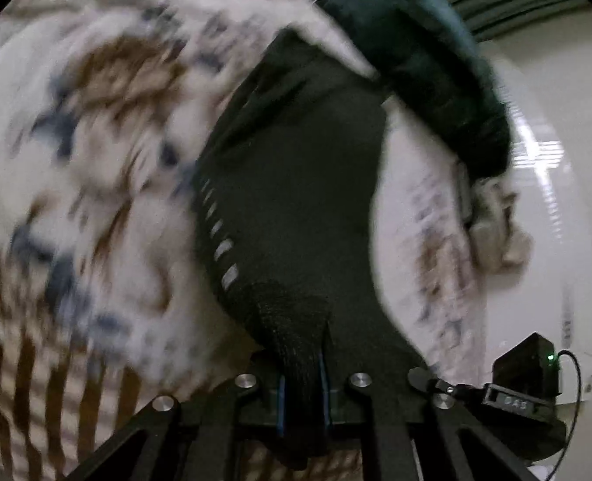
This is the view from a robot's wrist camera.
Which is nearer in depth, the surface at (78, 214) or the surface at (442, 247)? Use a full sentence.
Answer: Looking at the surface at (78, 214) and the surface at (442, 247), the camera sits closer to the surface at (78, 214).
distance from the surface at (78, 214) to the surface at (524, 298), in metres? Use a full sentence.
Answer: The segment joining the surface at (78, 214) and the surface at (524, 298) has a length of 1.043 m.
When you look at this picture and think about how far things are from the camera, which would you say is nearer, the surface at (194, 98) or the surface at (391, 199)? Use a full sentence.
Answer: Comparing how far the surface at (194, 98) and the surface at (391, 199) are from the camera, the nearer is the surface at (194, 98).
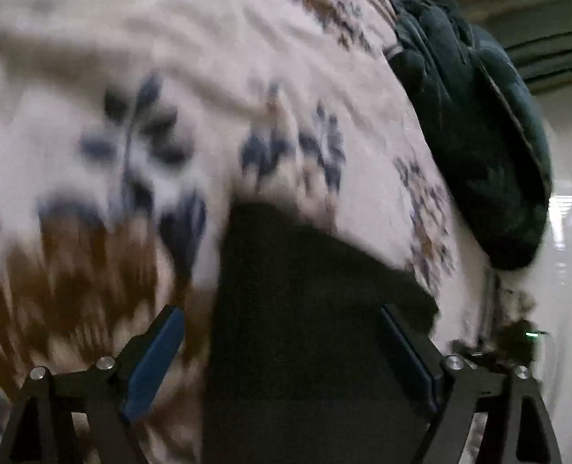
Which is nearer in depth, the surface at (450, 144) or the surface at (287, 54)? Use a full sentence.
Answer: Looking at the surface at (450, 144) and the surface at (287, 54), the camera sits closer to the surface at (287, 54).
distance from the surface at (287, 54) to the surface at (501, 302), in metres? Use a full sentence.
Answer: The segment joining the surface at (287, 54) and the surface at (501, 302) has a length of 0.809 m.
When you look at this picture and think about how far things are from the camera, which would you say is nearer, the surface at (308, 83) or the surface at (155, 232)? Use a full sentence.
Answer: Comparing how far the surface at (308, 83) and the surface at (155, 232) are from the camera, the nearer is the surface at (155, 232).
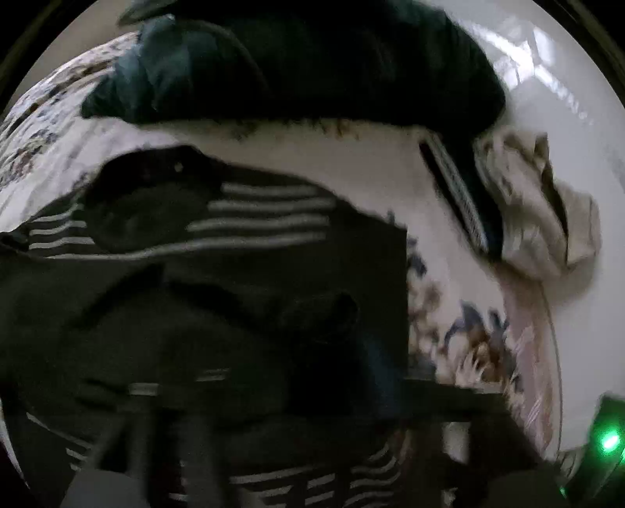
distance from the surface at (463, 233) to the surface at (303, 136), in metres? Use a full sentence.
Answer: The segment joining the surface at (463, 233) and the surface at (303, 136) has a length of 0.251 m.
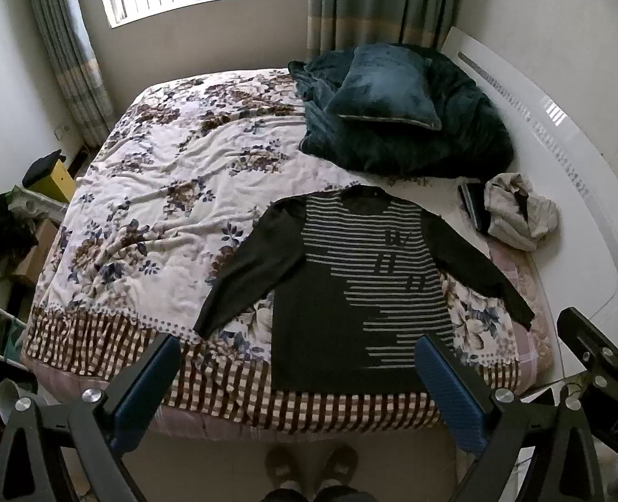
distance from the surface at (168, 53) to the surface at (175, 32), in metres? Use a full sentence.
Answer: The segment joining the surface at (168, 53) and the surface at (175, 32) has a length of 0.142 m.
